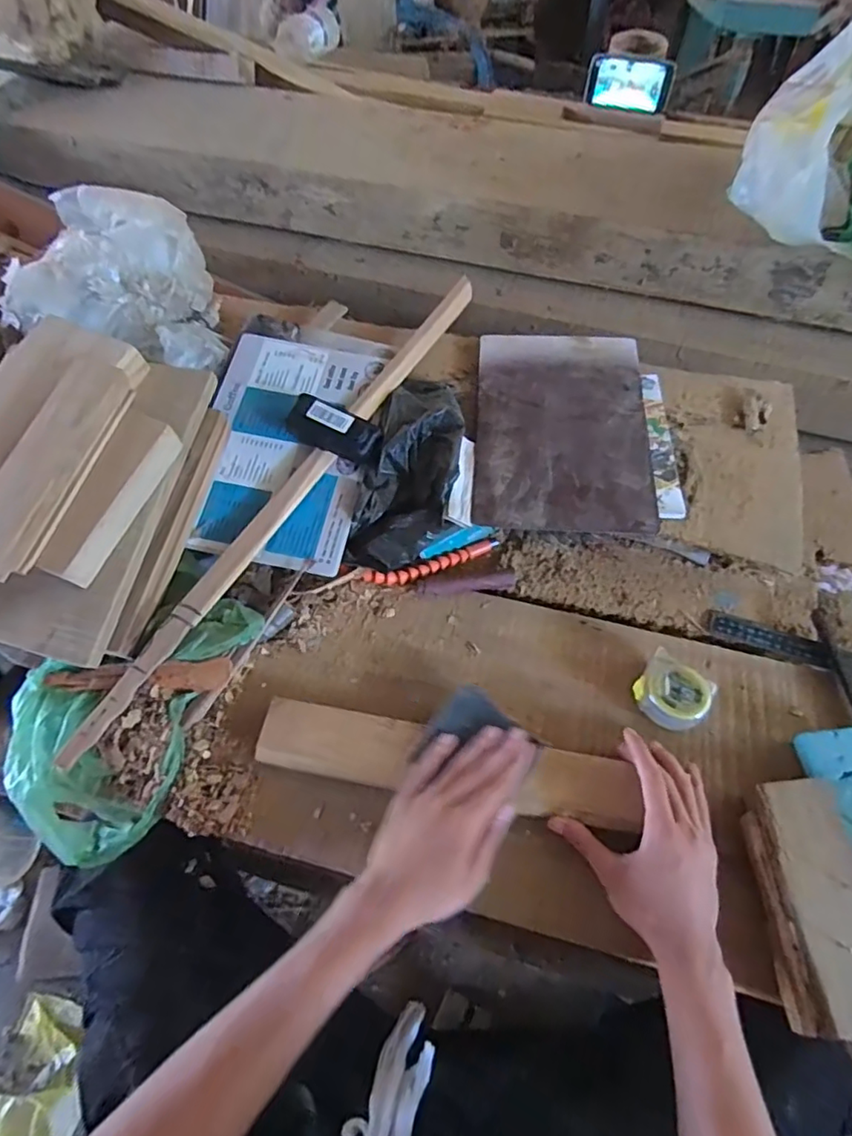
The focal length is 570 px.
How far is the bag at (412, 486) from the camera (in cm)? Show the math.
Endpoints: (431, 383), (387, 569)
Physical size ≈ 22.0 cm
Size in the image = √((431 − 387)² + (569 − 383)²) = 191 px
Distance = focal length × physical size ÷ size in the image = 570 × 22.0 ÷ 191 = 65.7 cm
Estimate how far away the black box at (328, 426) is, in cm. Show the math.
Endpoints: (289, 412), (379, 451)
Physical size ≈ 11.1 cm
Size in the image = √((379 − 289)² + (451 − 412)²) = 98 px
Distance = focal length × physical size ÷ size in the image = 570 × 11.1 ÷ 98 = 64.6 cm
